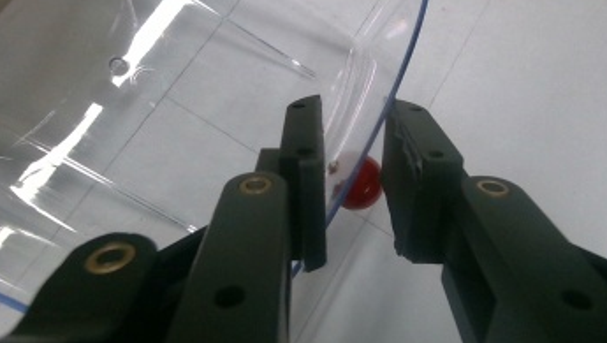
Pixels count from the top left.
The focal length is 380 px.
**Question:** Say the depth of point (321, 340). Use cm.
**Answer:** 13.3cm

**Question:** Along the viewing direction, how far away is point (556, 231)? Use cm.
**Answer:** 6.5cm

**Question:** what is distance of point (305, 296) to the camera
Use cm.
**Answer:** 13.6cm

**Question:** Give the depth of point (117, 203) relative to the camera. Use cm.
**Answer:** 14.2cm

